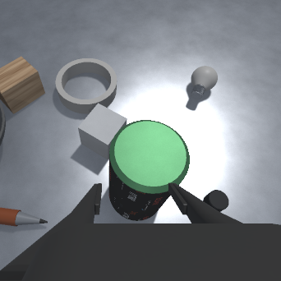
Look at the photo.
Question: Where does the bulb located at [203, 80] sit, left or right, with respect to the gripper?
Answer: right

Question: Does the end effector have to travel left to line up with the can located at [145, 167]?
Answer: no

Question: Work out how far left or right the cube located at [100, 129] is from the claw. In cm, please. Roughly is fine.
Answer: left 3 centimetres

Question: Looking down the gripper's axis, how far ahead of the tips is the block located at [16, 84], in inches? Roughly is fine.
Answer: 8 inches

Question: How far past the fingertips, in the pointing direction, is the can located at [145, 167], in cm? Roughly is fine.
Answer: 5 centimetres

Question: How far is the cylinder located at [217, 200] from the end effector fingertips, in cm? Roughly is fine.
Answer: 18 centimetres

